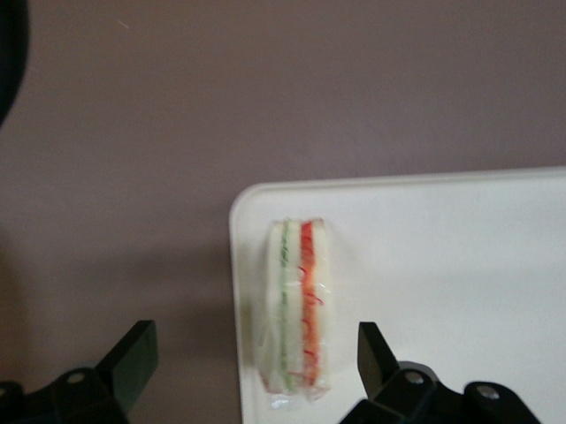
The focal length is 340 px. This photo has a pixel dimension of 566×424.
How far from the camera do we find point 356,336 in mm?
316

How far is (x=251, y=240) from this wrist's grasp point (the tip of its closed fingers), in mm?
154

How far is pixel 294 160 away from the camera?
313 mm

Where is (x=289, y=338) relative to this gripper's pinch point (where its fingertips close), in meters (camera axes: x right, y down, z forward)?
(0.015, 0.033, 0.076)

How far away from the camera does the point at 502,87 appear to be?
309mm

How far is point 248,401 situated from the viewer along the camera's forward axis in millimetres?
318

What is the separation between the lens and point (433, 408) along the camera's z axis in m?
0.097

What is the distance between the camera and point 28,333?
321 millimetres

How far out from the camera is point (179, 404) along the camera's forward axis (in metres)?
0.322

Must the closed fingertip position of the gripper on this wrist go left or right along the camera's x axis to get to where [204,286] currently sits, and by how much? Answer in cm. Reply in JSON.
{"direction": "left", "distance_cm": 6.3}

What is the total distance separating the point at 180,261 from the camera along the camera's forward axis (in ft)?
1.041

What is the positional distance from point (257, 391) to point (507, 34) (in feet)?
1.307

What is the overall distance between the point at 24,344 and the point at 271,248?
10.23 inches

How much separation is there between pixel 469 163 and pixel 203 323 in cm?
28.5

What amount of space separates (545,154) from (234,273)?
303 mm

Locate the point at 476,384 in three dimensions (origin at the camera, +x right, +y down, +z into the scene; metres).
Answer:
(0.056, 0.050, 0.100)

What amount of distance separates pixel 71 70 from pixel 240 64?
15.5cm

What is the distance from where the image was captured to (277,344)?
0.242m

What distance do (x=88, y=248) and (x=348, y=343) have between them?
25.6cm

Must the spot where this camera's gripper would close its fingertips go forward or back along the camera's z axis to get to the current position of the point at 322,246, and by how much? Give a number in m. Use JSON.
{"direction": "forward", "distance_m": 0.111}

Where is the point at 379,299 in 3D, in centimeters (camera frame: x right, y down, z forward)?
(8.7, 7.7, 31.4)

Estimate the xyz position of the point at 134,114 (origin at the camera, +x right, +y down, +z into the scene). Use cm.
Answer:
(-13.8, -9.4, 31.3)
